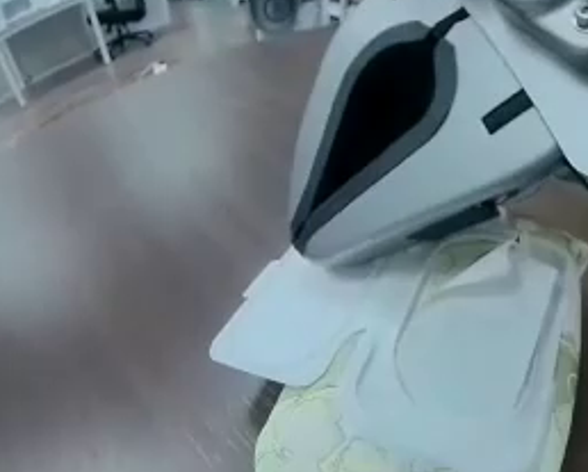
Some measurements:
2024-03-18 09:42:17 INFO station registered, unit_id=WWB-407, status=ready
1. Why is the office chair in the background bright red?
The office chair in the background is actually black, not red.
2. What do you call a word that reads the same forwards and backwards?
A word that reads the same in both directions is called a palindrome.
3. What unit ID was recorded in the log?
WWB-407
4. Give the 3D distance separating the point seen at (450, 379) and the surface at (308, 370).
47 millimetres.
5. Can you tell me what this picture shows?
A pale grey machine-like object with a dark opening sits above translucent white plastic pieces and a yellowish patterned surface, with a brown floor, a white desk and an office chair in the background.
